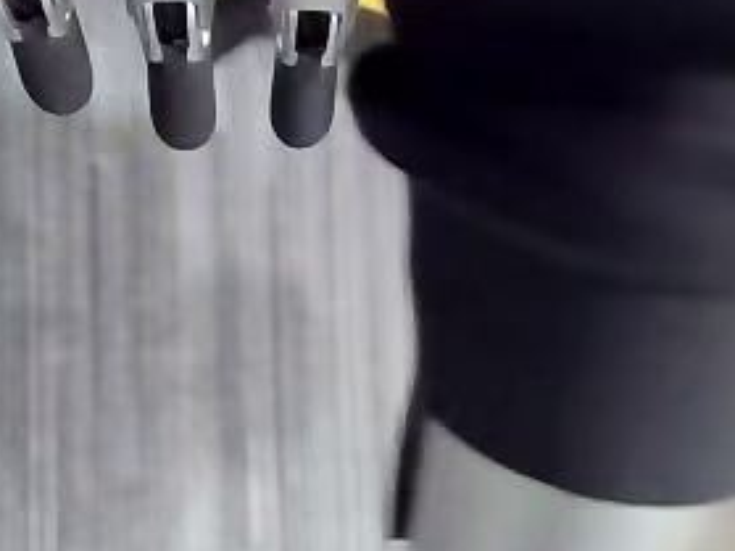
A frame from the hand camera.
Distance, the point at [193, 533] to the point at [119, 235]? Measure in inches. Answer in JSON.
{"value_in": 10.0}
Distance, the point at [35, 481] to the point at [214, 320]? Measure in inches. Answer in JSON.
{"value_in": 7.3}
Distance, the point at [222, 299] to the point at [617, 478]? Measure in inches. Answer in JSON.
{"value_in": 24.6}
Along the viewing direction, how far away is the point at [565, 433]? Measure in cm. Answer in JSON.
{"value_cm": 7.8}
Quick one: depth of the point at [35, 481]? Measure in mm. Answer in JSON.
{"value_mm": 590}
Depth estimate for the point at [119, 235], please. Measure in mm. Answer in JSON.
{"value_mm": 632}
